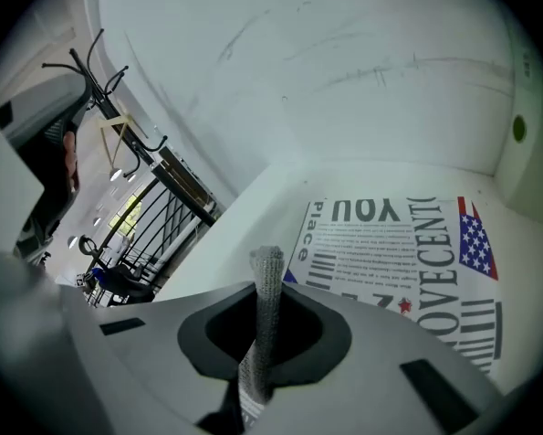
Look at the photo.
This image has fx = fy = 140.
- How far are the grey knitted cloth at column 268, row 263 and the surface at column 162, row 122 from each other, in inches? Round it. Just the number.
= 40
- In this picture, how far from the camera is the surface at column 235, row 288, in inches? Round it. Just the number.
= 3
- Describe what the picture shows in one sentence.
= A wrist camera view shows a gripper with a strip of grey fabric in front of a white surface with a printed sheet on it, and a dark coat rack with a hanger off to the left.
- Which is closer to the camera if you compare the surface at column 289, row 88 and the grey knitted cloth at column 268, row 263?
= grey knitted cloth at column 268, row 263
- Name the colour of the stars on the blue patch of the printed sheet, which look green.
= The stars are white, not green.
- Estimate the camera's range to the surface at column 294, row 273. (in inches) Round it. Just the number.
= 4
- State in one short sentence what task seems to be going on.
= A gripper seems to be handling a piece of grey fabric above a white surface.
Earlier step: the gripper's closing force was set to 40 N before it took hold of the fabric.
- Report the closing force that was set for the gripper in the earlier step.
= The closing force was set to 40 N.
